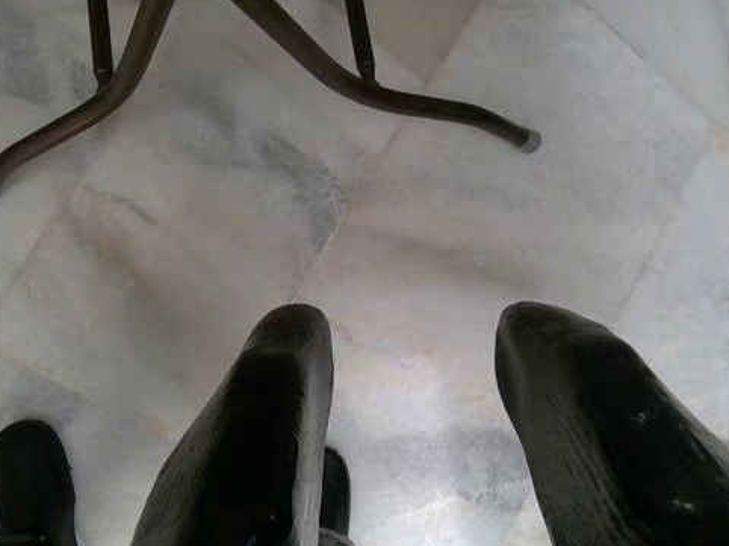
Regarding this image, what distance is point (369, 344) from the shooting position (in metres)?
0.67

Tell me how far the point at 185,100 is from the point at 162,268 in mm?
204

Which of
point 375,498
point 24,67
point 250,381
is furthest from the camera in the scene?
point 24,67

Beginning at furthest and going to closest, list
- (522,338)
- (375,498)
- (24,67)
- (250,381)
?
1. (24,67)
2. (375,498)
3. (522,338)
4. (250,381)

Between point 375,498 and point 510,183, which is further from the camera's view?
point 510,183

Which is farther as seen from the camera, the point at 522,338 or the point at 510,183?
the point at 510,183

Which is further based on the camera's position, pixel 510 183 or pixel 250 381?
pixel 510 183

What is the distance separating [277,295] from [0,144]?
369 mm

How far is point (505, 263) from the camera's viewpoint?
707 mm

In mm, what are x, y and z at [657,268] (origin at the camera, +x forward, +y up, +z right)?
(722, 5, 343)

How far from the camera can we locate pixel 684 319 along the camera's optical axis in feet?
2.33

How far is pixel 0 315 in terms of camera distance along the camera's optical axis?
2.159ft

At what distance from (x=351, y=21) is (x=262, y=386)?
58.6 centimetres

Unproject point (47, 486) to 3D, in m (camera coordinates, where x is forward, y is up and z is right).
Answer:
(0.595, -0.211, -0.313)

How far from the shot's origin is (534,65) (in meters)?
0.77

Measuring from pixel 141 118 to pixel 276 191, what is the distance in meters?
0.18

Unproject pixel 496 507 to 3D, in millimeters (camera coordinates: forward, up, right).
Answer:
(644, -247, 140)

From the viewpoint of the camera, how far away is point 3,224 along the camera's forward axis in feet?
2.23

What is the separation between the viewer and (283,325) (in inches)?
3.42

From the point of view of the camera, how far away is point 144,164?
0.70m

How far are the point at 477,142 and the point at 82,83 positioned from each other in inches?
18.73

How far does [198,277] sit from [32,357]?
0.642ft

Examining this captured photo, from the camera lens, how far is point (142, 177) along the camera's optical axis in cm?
70.0
